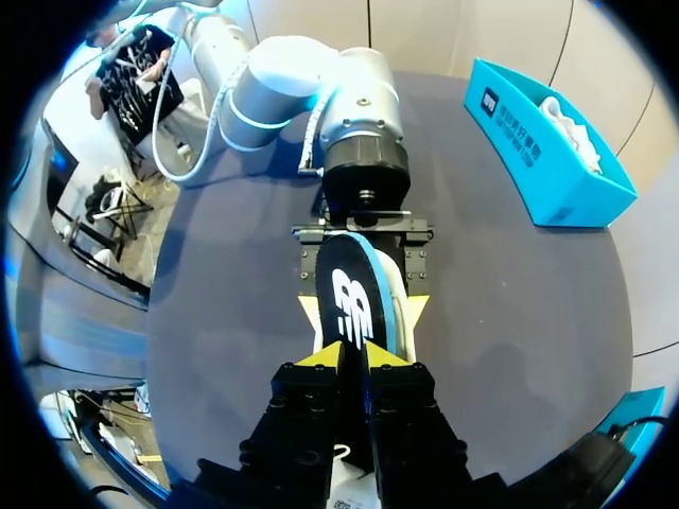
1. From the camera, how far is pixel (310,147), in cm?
Estimated at 22.3 centimeters.
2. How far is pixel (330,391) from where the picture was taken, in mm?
Roughly 72 millimeters.
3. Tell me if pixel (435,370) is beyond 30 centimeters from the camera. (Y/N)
N
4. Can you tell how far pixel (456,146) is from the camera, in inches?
It's about 13.3 inches away.
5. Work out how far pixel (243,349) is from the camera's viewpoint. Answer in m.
I'd estimate 0.228 meters.
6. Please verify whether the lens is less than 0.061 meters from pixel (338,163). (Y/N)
N
